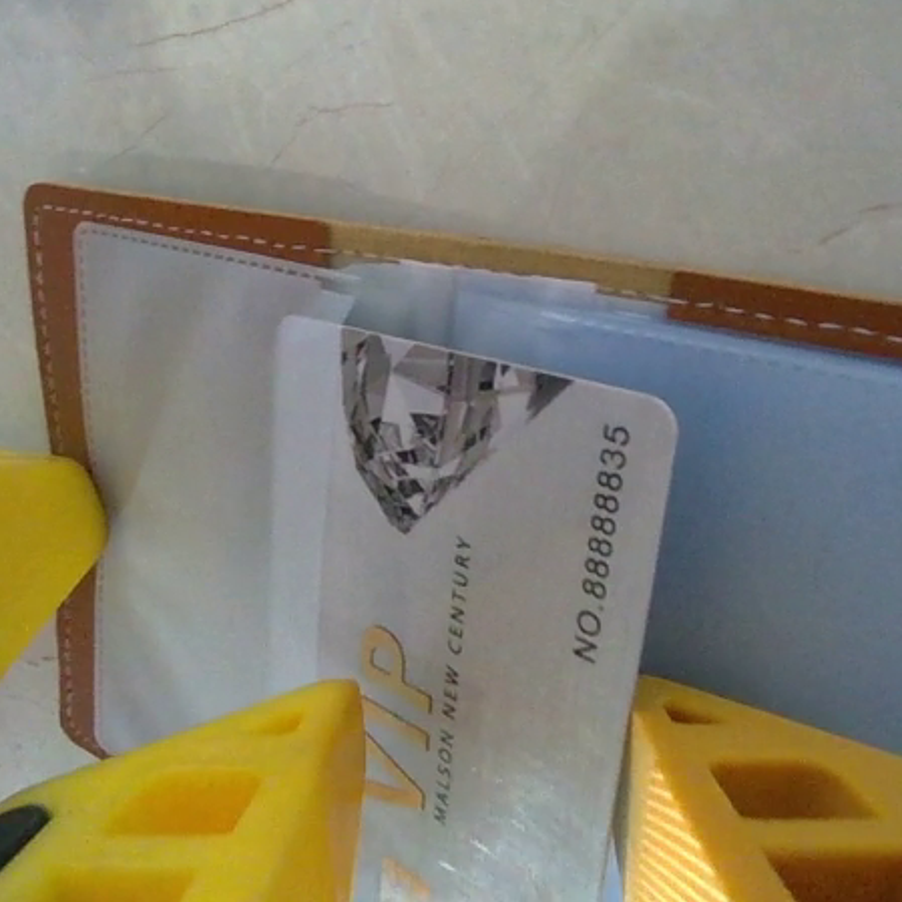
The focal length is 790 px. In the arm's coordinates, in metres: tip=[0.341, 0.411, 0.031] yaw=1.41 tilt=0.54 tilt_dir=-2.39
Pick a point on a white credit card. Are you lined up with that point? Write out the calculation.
White credit card: pixel (471, 507)
Going straight down, the gripper lands at: (486, 717)
Error right in the picture ~ -0.001 m
Error up in the picture ~ 0.026 m
Picture right, in the arm's axes = (cos(yaw), sin(yaw)) = (cos(1.41), sin(1.41)) = (0.160, 0.987)
Picture up, in the arm's axes = (-sin(yaw), cos(yaw)) = (-0.987, 0.160)
Move = error right * picture right + error up * picture up = -0.001 * (0.160, 0.987) + 0.026 * (-0.987, 0.160) = (-0.026, 0.003) m
Target = tip + move = (0.341, 0.411) + (-0.026, 0.003) = (0.315, 0.414) m
Distance to move = sqrt((-0.026)**2 + 0.003**2) = 0.026 m
Lined up (within 0.02 m)? 0.026 >= 0.02, so no
